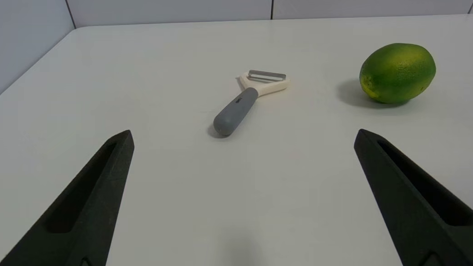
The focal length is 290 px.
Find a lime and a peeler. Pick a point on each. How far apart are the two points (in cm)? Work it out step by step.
Lime: pixel (398, 68), depth: about 30.2 cm
Peeler: pixel (263, 83), depth: about 38.6 cm
Gap across the image: about 13.0 cm
Depth gap = 38.6 - 30.2 = 8.4 cm
Straight-line distance = sqrt(gap across the image^2 + depth gap^2) = sqrt(13.0^2 + 8.4^2) = 15.5 cm
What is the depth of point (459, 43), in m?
0.48
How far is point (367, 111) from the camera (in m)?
0.33
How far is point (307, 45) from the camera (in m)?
0.49
